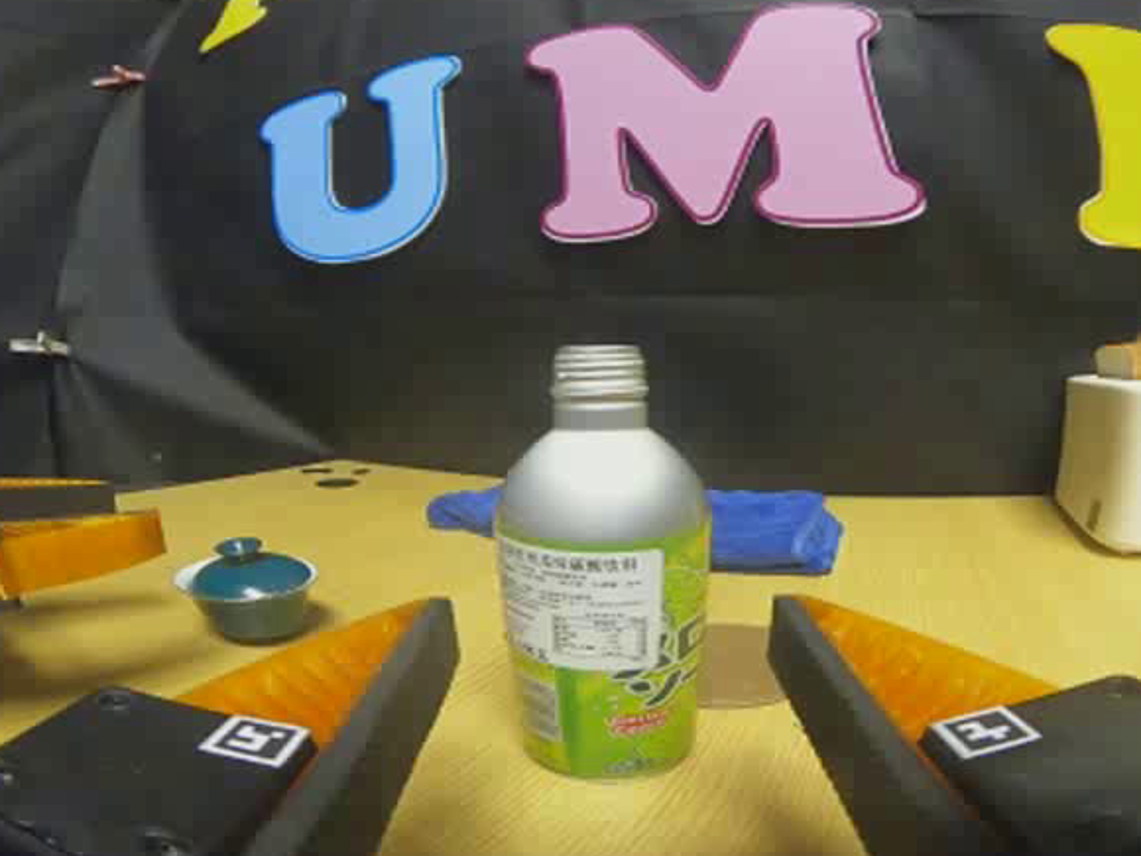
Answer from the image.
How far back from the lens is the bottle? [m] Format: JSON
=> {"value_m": 0.172}
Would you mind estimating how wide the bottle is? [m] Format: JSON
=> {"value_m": 0.068}
